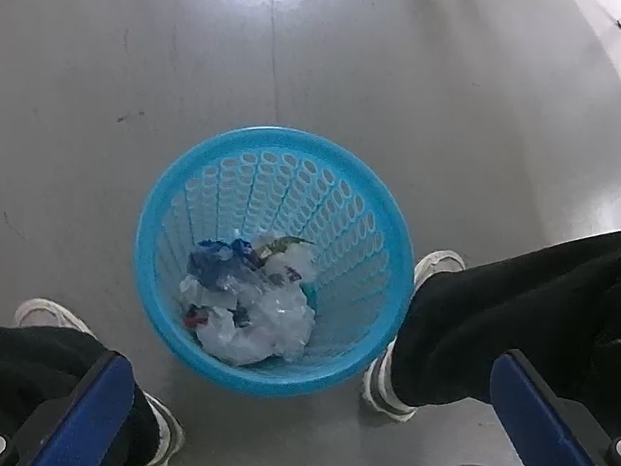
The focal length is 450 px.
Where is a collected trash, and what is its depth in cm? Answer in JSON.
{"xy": [242, 296], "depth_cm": 53.2}
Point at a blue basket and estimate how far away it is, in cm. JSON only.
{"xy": [250, 182], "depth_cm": 51.2}
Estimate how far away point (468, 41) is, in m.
0.991
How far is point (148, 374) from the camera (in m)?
0.555
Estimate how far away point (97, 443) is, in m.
0.087
